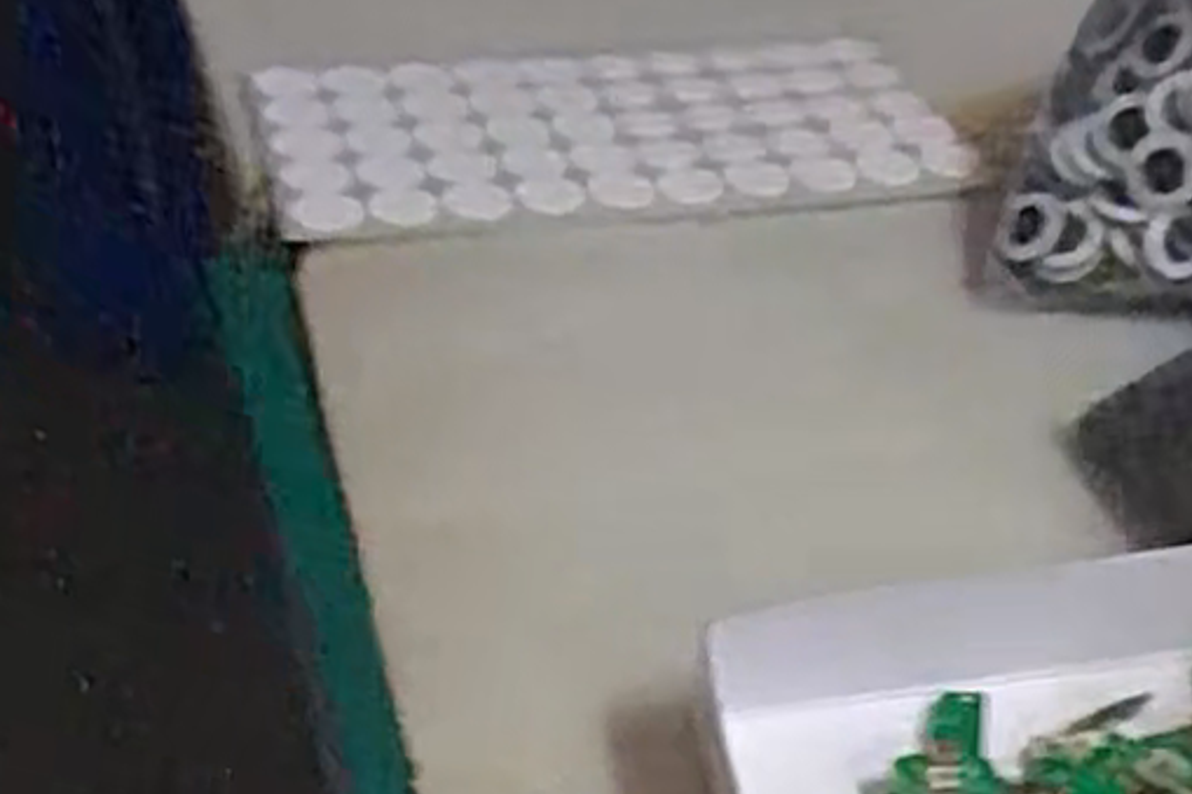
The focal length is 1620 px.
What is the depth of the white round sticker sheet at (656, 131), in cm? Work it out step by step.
Edges: (262, 158), (952, 122)
Real size ≈ 29.1 cm
Size in the image = √((952 − 262)² + (158 − 122)²) = 691 px
Depth = focal length × real size ÷ size in the image = 1620 × 29.1 ÷ 691 = 68.2 cm
